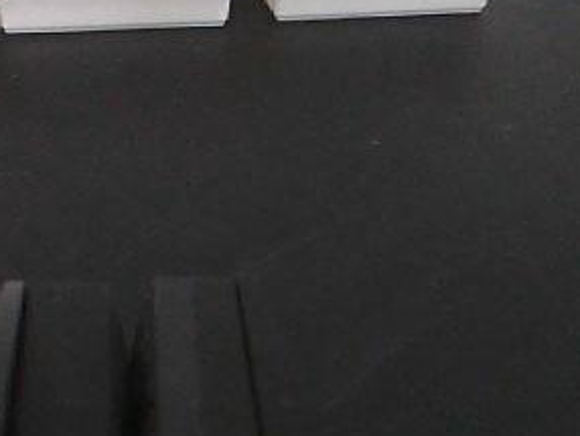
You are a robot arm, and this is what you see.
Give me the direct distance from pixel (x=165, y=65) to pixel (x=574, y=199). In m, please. 0.210 m
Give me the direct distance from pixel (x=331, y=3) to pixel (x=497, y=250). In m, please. 0.224 m
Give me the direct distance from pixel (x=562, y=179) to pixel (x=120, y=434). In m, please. 0.410 m
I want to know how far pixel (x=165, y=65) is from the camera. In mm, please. 531 mm
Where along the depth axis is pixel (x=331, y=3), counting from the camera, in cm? 59.3 cm
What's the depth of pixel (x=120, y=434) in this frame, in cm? 9.2 cm
